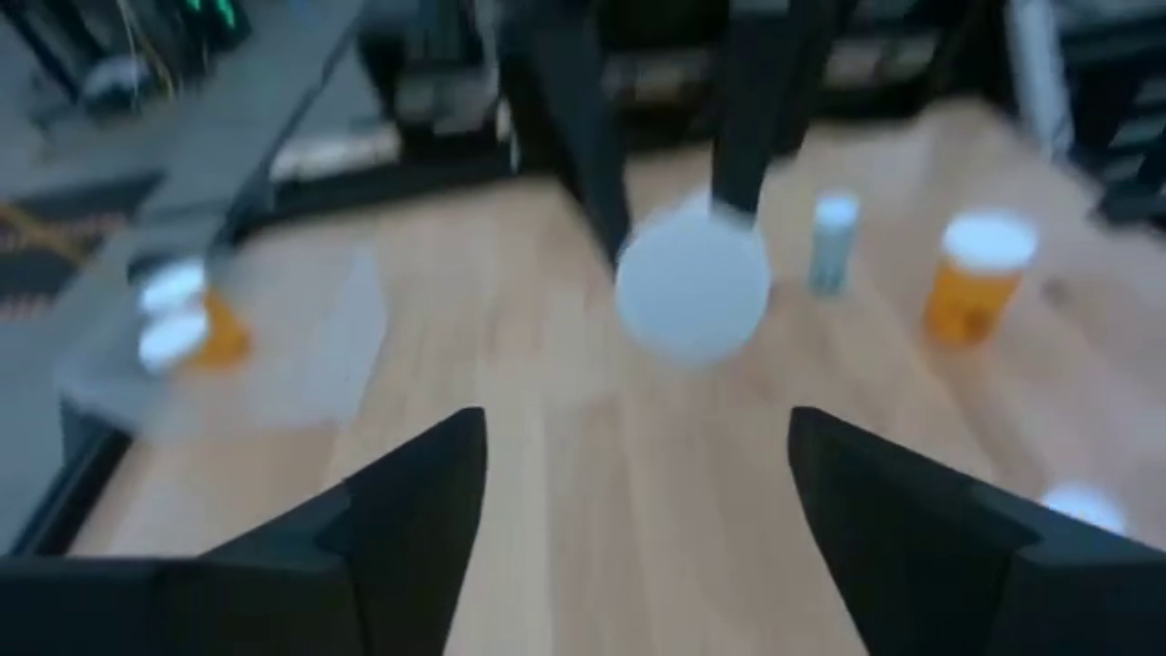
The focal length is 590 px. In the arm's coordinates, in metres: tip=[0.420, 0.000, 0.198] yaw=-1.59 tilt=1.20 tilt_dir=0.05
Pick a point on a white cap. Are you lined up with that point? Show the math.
White cap: at (990, 237)
Spot straight below the gripper: below the image
Offset right in the image ≈ 0.193 m
Offset up in the image ≈ 0.209 m
Image right, in the arm's axes = (cos(yaw), sin(yaw)) = (cos(-1.59), sin(-1.59)) = (-0.019, -1.000)
Image up, in the arm's axes = (-sin(yaw), cos(yaw)) = (1.000, -0.019)
Move = offset right × image right + offset up × image up = 0.193 × (-0.019, -1.000) + 0.209 × (1.000, -0.019) = (0.205, -0.197) m
Target = tip + move = (0.420, 0.000) + (0.205, -0.197) = (0.625, -0.197) m
Length of the move = √(0.205² + (-0.197)²) = 0.284 m
Lined up (within 0.02 m)? 0.284 ≥ 0.02, so no
